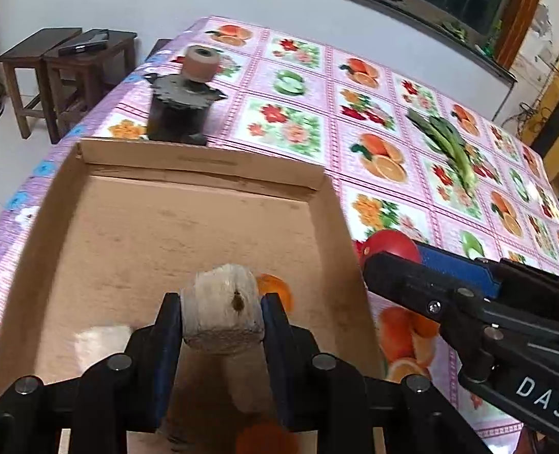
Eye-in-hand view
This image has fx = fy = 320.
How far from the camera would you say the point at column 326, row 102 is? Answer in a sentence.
The point at column 326, row 102 is at a depth of 16.8 inches.
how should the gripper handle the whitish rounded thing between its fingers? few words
Light, steady grip; lower before releasing.
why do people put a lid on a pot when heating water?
It traps heat and steam, so the water boils sooner and uses less energy.
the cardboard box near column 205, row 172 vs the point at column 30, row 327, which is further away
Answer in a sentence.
In terms of distance to the camera, between the cardboard box near column 205, row 172 and the point at column 30, row 327 the larger belongs to the cardboard box near column 205, row 172.
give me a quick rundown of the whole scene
A black gripper is holding a whitish rounded object over an open brown box with some orange and white items inside. The box sits on a table with a colorful printed covering, alongside long green pepper-like items, a red round object and a dark device with a brownish knob. Dark wooden stools stand on the floor in the back left.
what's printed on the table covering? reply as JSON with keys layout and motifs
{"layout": "grid of squares", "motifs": ["fruit", "flowers"]}
